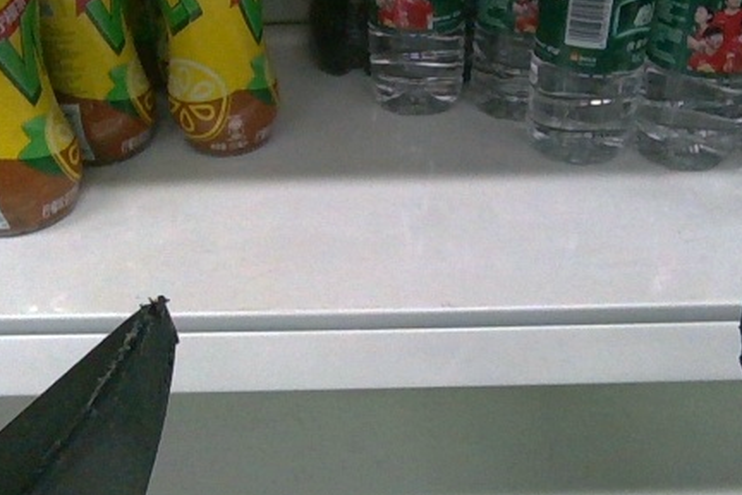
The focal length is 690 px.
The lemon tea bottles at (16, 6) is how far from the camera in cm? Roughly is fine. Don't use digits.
thirty centimetres
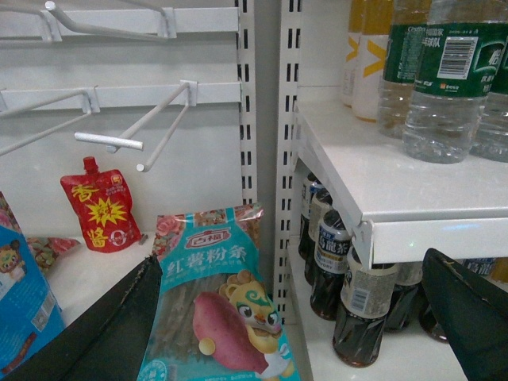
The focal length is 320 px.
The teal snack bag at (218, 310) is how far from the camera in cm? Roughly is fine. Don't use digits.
thirty-nine centimetres
